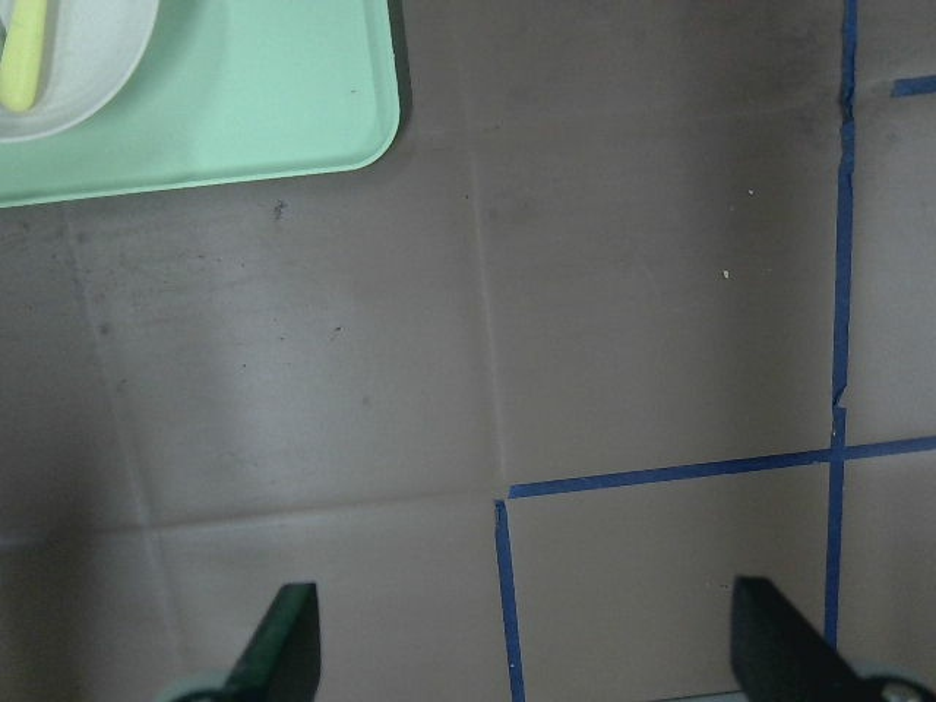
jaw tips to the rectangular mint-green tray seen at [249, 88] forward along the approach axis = 25.4 centimeters
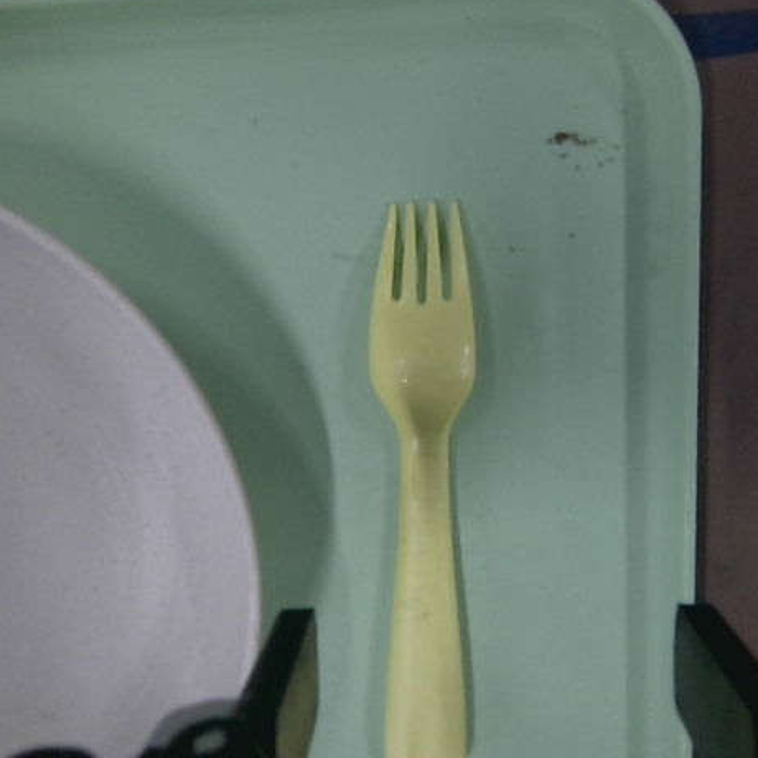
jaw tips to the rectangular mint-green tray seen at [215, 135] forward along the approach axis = 3.2 centimeters
